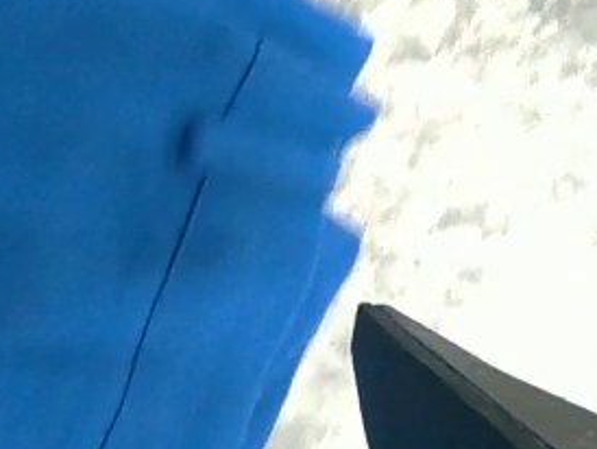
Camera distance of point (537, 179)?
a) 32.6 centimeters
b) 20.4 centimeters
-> a
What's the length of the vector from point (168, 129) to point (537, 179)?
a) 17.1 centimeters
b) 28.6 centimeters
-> a
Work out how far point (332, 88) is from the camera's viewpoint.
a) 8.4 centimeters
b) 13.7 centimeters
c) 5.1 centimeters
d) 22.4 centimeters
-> d
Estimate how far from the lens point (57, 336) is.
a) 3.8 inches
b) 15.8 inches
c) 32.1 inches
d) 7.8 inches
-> d
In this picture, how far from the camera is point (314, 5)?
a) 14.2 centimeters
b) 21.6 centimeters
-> b
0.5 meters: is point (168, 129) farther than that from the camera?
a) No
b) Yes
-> a
